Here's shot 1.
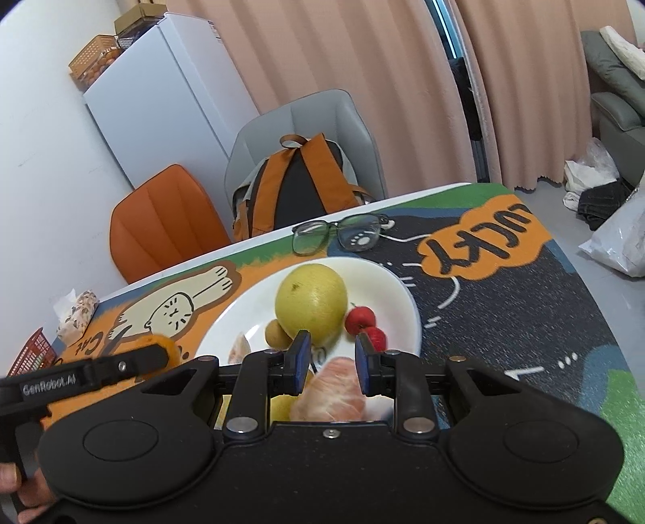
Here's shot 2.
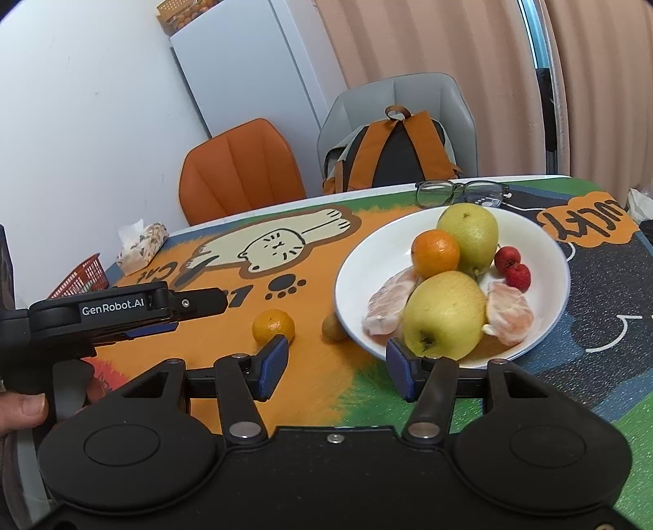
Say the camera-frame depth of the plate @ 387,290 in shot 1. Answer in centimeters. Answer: about 23.9 cm
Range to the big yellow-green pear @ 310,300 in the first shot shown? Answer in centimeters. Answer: about 23.0 cm
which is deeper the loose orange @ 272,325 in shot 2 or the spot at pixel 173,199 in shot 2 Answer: the spot at pixel 173,199 in shot 2
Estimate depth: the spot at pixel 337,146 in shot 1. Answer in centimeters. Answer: about 67.8 cm
